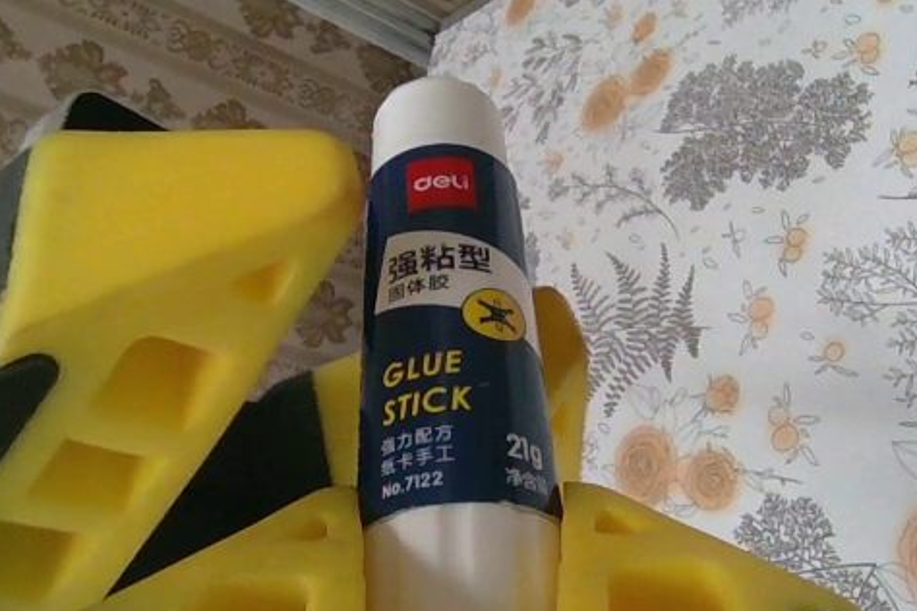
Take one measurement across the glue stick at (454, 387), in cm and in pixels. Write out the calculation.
True span ≈ 2.2 cm
Endpoints: (363, 393), (543, 383)
Span in the image = √((543 − 363)² + (393 − 383)²) = 180 px
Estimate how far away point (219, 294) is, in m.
0.077
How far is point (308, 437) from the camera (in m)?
0.151
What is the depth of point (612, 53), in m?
0.514
